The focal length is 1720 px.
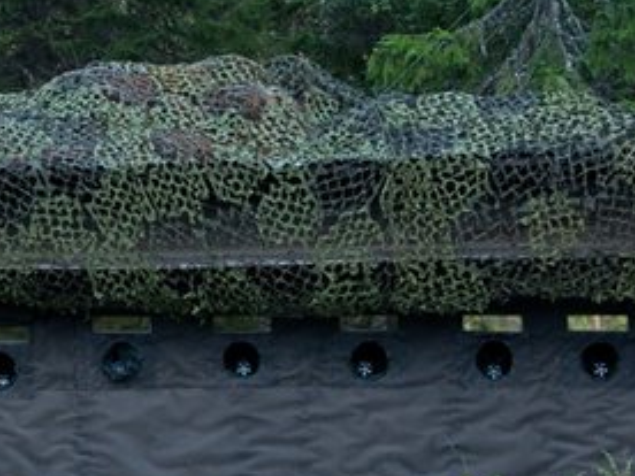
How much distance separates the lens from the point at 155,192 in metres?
10.7

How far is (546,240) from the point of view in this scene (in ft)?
35.7

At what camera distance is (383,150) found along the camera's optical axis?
1086cm

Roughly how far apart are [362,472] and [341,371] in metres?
0.66

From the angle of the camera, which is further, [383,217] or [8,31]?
[8,31]

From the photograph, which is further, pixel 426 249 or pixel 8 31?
pixel 8 31

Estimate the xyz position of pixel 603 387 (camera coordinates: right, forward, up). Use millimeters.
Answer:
(1824, 11422, -953)

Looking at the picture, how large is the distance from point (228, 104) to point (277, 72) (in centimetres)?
60

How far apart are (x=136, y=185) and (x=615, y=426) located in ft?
11.3

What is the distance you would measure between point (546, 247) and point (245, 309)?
1.91m

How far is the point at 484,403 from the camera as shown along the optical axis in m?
11.3

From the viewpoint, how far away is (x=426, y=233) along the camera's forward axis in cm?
1084

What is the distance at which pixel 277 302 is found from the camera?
10947mm

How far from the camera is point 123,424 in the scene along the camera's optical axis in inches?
439

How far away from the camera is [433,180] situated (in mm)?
10853

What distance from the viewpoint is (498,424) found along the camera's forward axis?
37.2ft

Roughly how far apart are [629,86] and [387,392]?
20.9 feet

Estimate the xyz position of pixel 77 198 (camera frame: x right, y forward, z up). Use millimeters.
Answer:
(-1500, 10708, 241)

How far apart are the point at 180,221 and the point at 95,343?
3.45 ft

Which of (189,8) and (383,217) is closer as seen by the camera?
(383,217)

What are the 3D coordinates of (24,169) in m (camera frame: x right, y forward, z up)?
(-1.82, 10.61, 0.43)
